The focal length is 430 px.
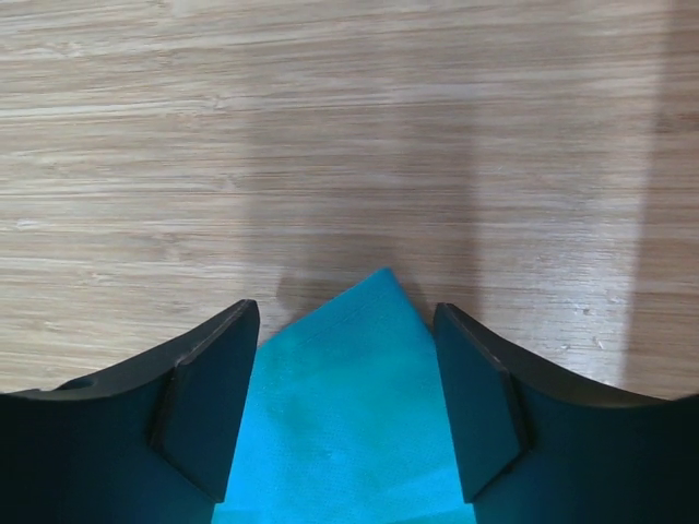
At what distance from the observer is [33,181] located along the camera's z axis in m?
0.177

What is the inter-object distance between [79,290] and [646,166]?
0.219 meters

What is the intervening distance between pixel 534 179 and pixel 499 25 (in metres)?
0.050

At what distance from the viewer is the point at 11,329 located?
0.634 feet

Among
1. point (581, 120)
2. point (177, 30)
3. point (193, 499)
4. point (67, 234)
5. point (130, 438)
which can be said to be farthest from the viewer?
point (67, 234)

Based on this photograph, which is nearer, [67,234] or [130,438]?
[130,438]

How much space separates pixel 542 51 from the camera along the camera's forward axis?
13.2 cm

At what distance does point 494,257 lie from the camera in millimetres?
146

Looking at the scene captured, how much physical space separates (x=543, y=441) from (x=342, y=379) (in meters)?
0.105

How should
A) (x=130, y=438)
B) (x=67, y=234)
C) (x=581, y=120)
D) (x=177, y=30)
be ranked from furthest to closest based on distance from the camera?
(x=67, y=234) → (x=177, y=30) → (x=581, y=120) → (x=130, y=438)

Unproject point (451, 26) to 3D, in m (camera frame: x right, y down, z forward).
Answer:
(0.032, -0.075, 0.136)

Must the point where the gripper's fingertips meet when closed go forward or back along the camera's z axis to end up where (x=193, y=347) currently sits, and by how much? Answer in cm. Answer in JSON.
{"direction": "back", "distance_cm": 5.2}

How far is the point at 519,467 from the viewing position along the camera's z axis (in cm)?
7.5

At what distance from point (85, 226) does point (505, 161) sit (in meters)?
0.166

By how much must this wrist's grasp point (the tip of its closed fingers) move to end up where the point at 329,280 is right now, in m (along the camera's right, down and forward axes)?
(-0.005, -0.011, 0.010)

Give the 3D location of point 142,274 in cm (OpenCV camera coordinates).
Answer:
(-8.6, 0.5, 17.5)

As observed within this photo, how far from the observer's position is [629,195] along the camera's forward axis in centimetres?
13.5

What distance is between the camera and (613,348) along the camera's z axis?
0.144 m

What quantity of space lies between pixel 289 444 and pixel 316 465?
0.044 feet

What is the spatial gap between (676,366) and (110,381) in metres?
0.165

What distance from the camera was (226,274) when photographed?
0.548 ft

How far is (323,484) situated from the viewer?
0.171 m

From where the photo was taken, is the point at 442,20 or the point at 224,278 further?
the point at 224,278

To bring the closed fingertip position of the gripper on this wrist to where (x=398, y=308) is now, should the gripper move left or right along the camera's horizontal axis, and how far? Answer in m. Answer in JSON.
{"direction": "right", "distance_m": 0.020}

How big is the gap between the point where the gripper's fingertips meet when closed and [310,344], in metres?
0.023

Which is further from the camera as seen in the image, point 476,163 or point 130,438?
point 476,163

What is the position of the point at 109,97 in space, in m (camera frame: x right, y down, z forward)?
(-0.093, -0.063, 0.164)
